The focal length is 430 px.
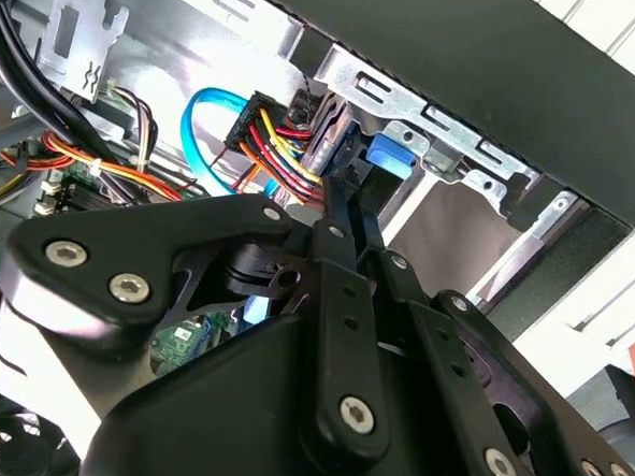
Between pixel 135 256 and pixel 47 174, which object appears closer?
pixel 135 256

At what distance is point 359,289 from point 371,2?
0.078 meters

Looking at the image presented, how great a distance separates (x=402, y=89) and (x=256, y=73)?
0.184m

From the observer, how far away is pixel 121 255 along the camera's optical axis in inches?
2.98

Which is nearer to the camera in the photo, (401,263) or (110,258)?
(110,258)

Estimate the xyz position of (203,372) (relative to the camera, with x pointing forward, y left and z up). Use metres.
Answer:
(0.068, 0.018, -0.022)

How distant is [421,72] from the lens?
0.406 ft

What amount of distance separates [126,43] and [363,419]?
0.299 meters

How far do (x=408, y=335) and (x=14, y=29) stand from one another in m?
0.183

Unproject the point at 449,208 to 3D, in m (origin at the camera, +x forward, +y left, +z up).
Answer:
(0.265, -0.082, 0.018)

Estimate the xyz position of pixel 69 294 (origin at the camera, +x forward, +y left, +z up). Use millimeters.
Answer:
(65, 38, -9)

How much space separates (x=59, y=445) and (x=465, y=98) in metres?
0.386

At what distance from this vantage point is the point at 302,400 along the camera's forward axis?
2.73 inches

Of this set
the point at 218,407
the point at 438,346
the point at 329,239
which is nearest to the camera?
the point at 218,407

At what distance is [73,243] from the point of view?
0.073 meters

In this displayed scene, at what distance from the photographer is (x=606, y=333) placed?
0.395m

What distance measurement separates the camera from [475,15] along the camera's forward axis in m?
0.116

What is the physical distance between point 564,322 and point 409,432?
1.250 feet

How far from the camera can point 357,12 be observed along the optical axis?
0.116 metres

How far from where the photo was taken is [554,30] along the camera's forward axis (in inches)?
4.65

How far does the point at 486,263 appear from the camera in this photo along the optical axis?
176 millimetres

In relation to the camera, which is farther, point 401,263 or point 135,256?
point 401,263

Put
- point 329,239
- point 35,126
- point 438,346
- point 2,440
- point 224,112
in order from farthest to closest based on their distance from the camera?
point 2,440, point 224,112, point 35,126, point 329,239, point 438,346
